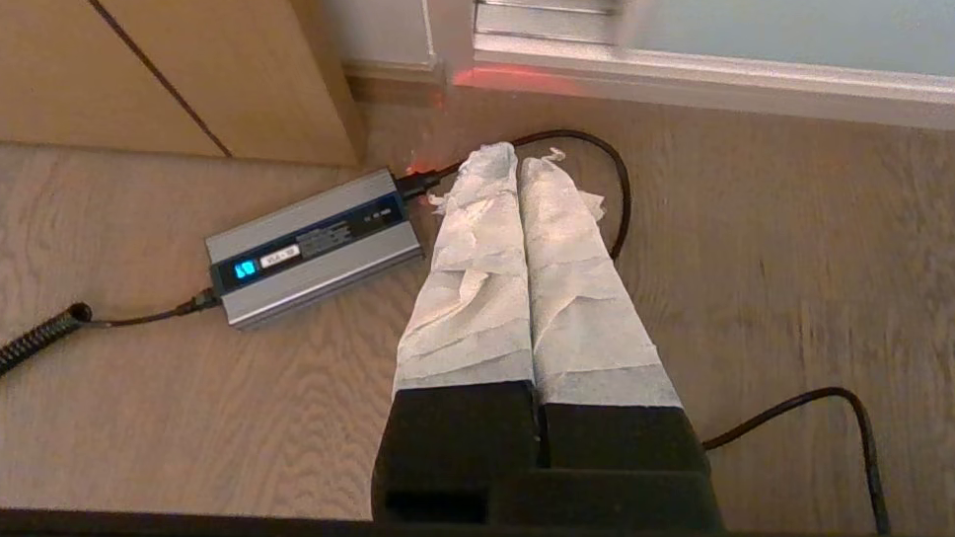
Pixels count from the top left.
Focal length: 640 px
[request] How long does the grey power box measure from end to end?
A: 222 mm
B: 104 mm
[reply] A
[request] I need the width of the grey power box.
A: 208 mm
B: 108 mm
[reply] B
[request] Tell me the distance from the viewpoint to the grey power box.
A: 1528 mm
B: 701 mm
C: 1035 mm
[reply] B
